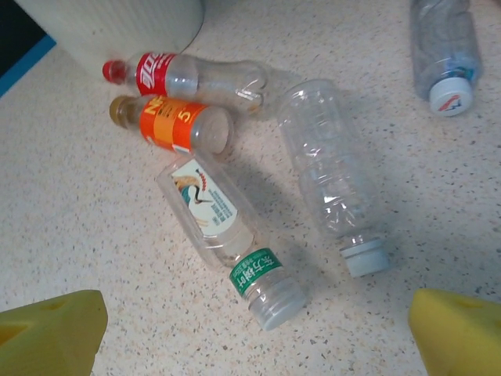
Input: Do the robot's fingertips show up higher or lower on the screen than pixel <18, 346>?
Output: In the shot, the robot's fingertips appear higher than pixel <18, 346>.
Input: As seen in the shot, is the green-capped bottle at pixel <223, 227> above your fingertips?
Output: Yes.
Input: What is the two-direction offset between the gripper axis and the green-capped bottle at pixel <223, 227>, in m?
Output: You'd move 0.024 meters to the left and 0.057 meters down.
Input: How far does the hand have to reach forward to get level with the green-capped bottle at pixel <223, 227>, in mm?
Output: Looks like 130 millimeters.
